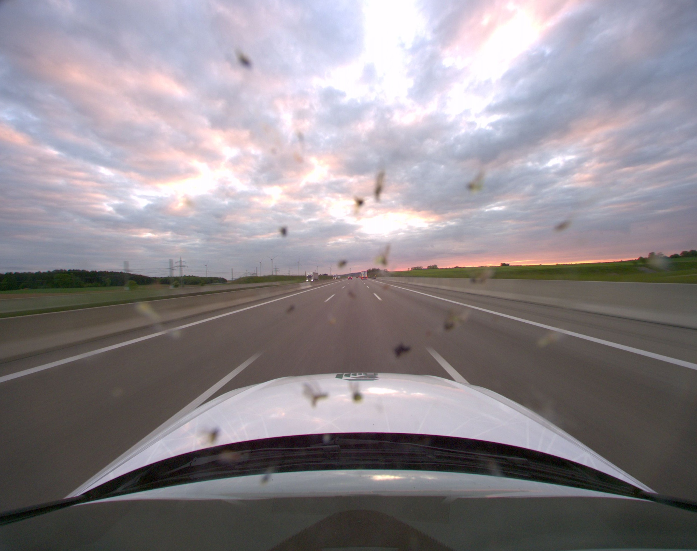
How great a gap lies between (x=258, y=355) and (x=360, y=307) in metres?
8.02

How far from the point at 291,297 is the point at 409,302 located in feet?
32.1

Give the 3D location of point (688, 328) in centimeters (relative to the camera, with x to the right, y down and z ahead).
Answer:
(882, 142, 687)

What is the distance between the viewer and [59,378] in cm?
421

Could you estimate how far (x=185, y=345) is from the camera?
6217mm

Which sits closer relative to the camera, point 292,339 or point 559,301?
point 292,339

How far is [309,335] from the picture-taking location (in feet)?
22.9

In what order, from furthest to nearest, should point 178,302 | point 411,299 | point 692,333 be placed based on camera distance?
point 411,299
point 178,302
point 692,333

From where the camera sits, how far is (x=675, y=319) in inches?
286

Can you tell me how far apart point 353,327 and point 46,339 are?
713 cm

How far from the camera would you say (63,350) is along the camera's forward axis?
5.91 meters

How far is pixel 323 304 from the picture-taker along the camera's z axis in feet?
47.4

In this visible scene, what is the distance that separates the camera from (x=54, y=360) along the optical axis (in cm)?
516

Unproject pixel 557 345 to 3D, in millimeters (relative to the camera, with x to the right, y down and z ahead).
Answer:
(4287, 1481, 5481)

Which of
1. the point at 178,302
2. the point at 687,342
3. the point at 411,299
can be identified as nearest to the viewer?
the point at 687,342

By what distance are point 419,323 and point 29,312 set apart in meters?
10.7

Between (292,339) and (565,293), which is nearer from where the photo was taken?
(292,339)

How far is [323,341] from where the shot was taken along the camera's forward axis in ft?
20.4

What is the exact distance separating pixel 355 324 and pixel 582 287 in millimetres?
9429

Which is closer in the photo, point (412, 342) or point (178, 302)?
point (412, 342)

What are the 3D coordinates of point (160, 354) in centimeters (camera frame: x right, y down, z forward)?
(-402, 166, 544)

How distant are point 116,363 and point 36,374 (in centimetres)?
109

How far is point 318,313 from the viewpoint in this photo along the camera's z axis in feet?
37.1
